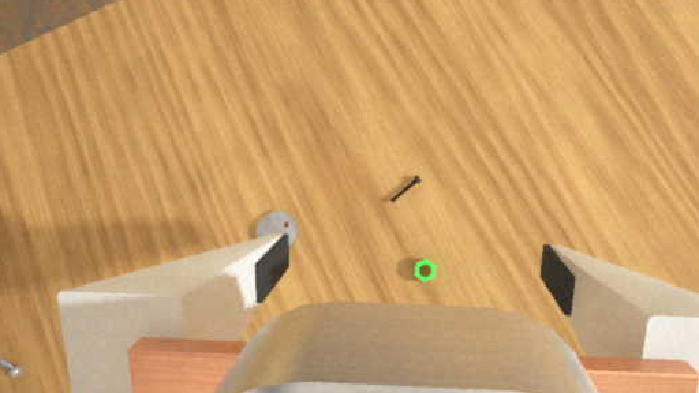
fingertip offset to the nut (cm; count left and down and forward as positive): -0.2, 4.4, 9.1
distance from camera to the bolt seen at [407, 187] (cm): 28.8
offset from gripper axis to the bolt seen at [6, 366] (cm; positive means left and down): 26.6, 10.8
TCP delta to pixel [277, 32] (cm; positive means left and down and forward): 10.8, -11.2, 17.2
